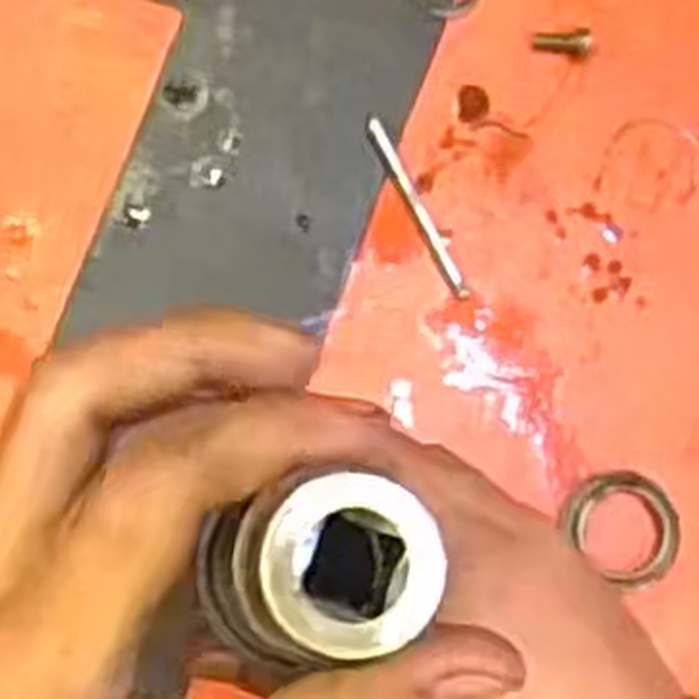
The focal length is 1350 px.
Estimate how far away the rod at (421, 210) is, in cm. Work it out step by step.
Endpoints: (368, 118), (465, 299)
True size: about 8.4 cm
Size in the image = sqrt((465 - 368)^2 + (299 - 118)^2) = 205 px
Distance from the camera = focal length * true size / size in the image = 1350 * 8.4 / 205 = 55.3 cm
